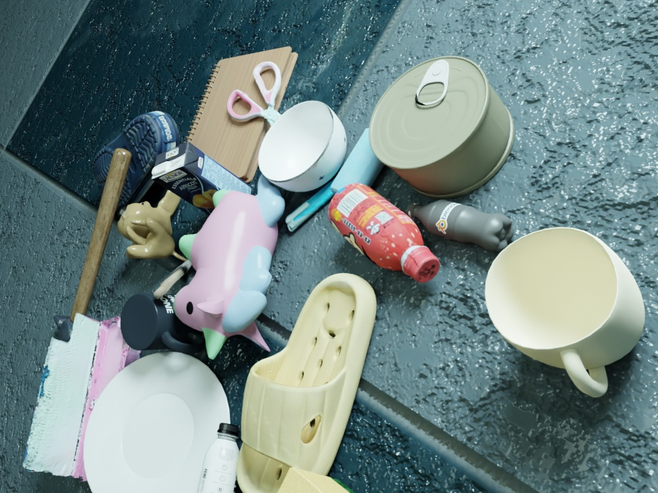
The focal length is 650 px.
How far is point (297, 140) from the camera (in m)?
0.769
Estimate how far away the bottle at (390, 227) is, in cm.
67.4
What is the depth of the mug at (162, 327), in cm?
83.1
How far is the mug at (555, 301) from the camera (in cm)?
49.8
